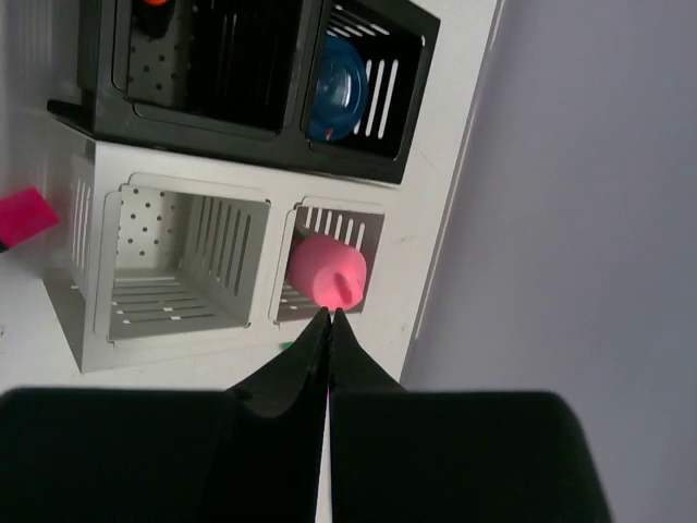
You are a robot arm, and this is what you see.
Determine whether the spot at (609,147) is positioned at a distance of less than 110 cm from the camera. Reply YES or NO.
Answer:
YES
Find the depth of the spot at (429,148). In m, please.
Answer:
0.496 m
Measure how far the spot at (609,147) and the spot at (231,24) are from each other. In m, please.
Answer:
0.390 m
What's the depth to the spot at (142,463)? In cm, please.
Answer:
3.0 cm
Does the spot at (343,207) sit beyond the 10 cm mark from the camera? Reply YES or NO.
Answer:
YES
